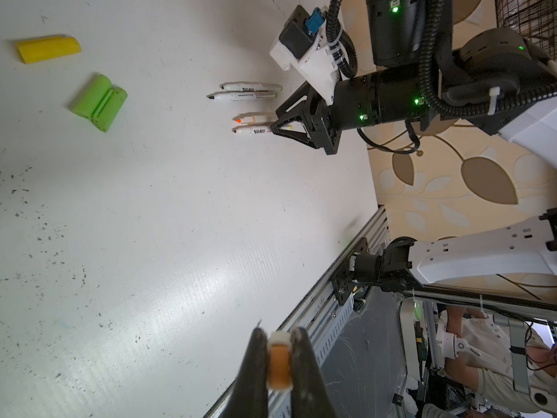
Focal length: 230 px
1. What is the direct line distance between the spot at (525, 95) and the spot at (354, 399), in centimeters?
59.5 cm
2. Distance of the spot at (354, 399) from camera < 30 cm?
no
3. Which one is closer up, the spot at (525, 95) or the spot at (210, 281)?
the spot at (525, 95)
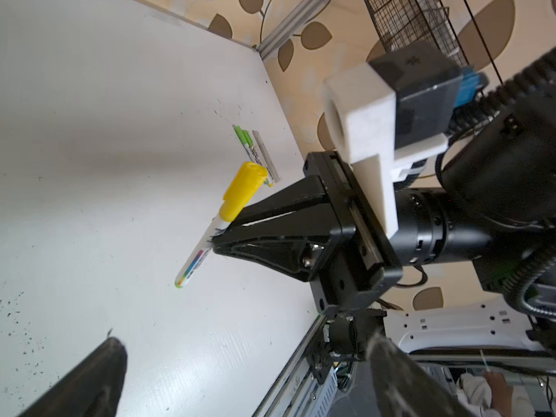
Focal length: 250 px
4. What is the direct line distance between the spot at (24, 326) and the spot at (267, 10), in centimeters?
83.0 cm
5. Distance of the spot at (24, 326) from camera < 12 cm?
no
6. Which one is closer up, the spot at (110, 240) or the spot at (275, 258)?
the spot at (275, 258)
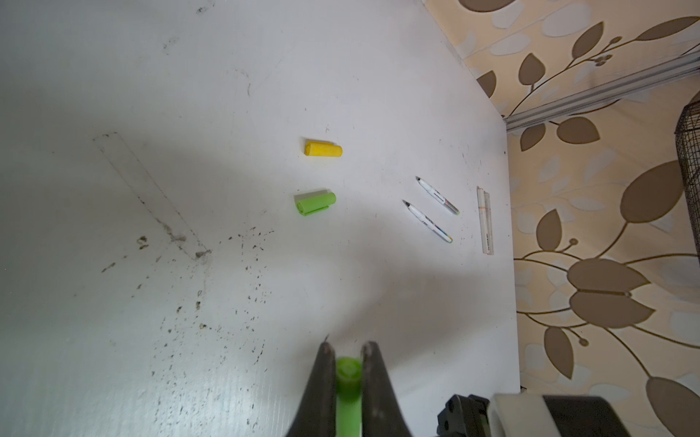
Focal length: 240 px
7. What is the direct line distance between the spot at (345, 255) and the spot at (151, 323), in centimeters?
16.0 cm
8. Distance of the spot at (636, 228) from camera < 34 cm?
no
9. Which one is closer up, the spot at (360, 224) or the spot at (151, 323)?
the spot at (151, 323)
